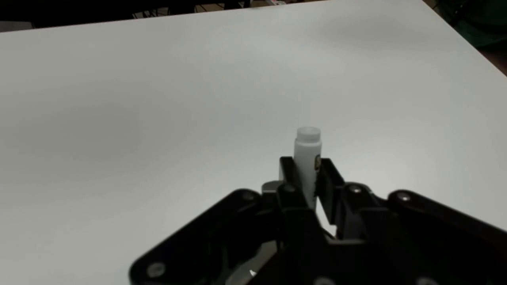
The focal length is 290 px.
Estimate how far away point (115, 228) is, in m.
0.263
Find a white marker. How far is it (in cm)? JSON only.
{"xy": [309, 143], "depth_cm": 15.8}
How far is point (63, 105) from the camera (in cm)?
31.7
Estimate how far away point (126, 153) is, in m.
0.303
